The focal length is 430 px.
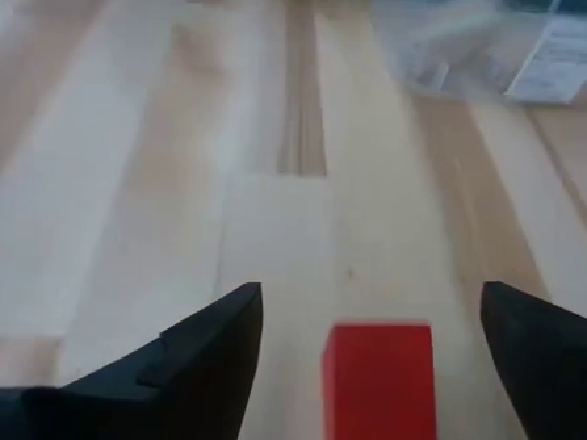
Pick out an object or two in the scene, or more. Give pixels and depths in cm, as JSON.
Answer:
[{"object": "red block", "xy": [380, 389], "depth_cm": 11.7}]

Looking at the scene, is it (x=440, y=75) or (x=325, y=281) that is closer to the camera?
(x=325, y=281)

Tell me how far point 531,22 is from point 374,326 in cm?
21.2

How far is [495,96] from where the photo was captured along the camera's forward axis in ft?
0.866

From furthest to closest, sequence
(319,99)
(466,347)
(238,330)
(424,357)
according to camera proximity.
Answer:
1. (319,99)
2. (466,347)
3. (424,357)
4. (238,330)

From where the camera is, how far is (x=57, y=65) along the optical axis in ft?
0.801

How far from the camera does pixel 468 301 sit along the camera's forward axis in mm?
167

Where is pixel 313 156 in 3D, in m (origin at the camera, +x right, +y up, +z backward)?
(0.011, 0.032, -0.216)

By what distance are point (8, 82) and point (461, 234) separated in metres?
0.238

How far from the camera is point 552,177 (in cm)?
22.5

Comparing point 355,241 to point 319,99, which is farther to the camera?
point 319,99

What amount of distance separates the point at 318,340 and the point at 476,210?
107 mm

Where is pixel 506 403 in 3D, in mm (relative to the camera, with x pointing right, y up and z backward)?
(74, -64, -140)

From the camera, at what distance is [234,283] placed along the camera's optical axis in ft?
0.537

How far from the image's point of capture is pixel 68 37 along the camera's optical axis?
0.864 ft

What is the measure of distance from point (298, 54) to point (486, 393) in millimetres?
229

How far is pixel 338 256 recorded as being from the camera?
17.6 centimetres

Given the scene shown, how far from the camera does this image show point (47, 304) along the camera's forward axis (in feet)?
0.498
